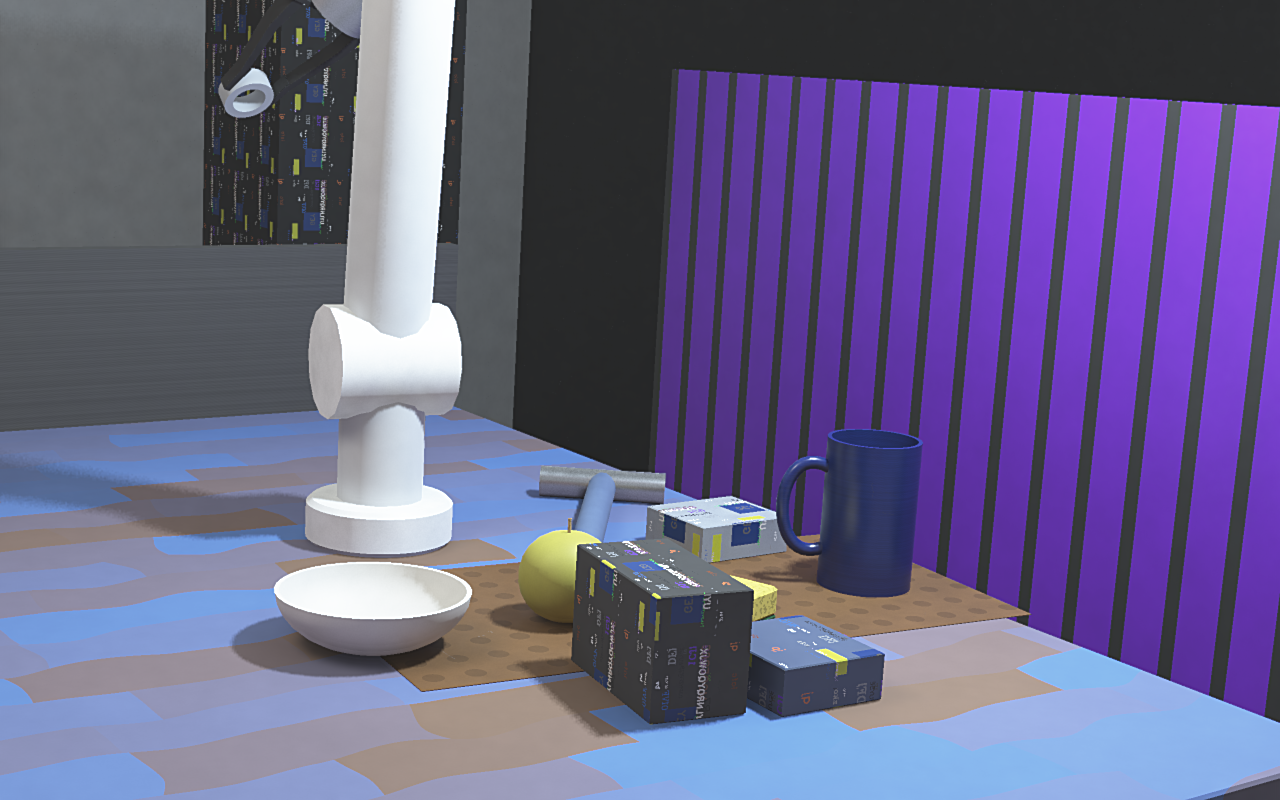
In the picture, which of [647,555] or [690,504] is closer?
[647,555]

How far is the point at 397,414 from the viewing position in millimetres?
1387

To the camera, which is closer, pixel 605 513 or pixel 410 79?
pixel 410 79

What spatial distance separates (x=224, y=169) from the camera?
261.0 cm

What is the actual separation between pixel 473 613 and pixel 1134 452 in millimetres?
653

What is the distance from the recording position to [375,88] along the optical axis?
52.10 inches

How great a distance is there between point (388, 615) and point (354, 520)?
168mm

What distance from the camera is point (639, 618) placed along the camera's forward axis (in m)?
1.075

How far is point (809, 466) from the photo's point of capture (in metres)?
1.360

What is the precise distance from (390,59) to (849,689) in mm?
561

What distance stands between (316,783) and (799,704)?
0.303 m

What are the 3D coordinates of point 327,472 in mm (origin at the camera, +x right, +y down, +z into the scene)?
(-284, 66, 1649)

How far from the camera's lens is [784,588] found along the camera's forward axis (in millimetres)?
1364

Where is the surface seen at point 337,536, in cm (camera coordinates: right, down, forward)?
(-23.0, 10.4, 138.2)

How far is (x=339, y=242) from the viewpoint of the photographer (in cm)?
252.7

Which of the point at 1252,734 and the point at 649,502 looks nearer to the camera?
the point at 1252,734

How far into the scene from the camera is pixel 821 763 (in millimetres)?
1025
